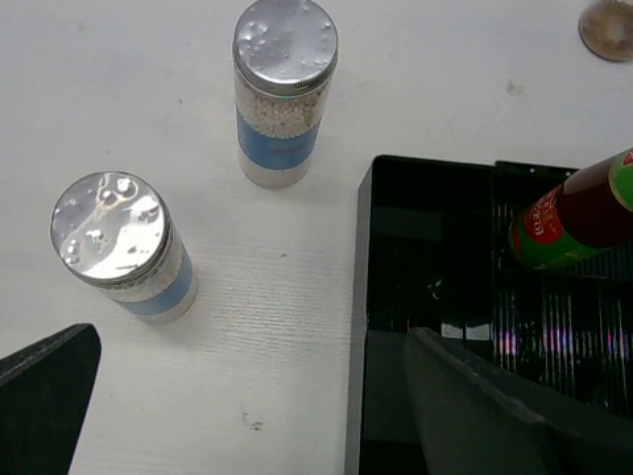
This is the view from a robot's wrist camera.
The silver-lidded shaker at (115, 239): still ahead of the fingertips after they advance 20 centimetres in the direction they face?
no
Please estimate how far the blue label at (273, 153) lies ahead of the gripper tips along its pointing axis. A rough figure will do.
approx. 0.21 metres
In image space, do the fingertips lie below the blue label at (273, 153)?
yes
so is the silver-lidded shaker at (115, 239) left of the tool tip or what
yes
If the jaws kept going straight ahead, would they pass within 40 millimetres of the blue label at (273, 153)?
no
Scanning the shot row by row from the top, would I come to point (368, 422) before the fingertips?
no
